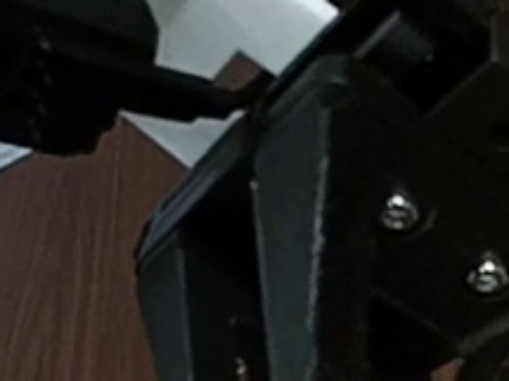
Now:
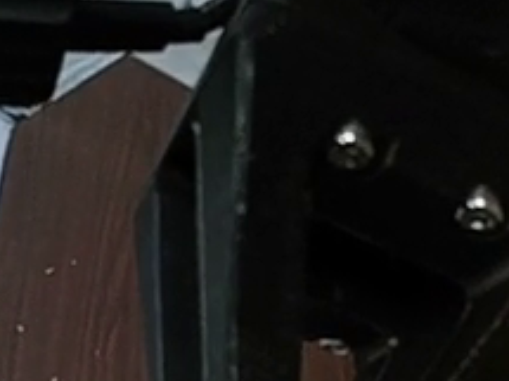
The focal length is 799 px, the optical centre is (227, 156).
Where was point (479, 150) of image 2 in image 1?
moved
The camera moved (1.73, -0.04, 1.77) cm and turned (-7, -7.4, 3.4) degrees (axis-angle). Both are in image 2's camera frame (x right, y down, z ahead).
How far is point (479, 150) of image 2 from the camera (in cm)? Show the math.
Same point in image 1: it moved, so can't triangulate
Estimated depth ~ 10.8 cm
